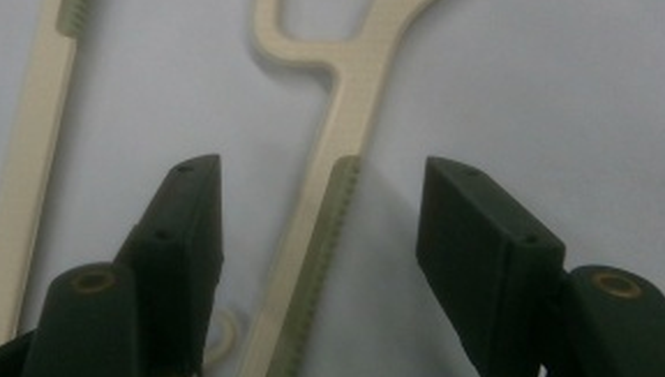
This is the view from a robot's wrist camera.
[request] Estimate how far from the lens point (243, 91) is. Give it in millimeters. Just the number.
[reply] 126
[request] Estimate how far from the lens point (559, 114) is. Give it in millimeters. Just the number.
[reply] 128
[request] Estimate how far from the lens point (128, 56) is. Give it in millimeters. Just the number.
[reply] 127
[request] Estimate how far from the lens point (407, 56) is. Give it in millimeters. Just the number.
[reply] 130
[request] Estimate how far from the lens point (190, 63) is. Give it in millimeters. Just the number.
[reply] 127
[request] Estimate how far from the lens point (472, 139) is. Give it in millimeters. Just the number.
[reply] 126
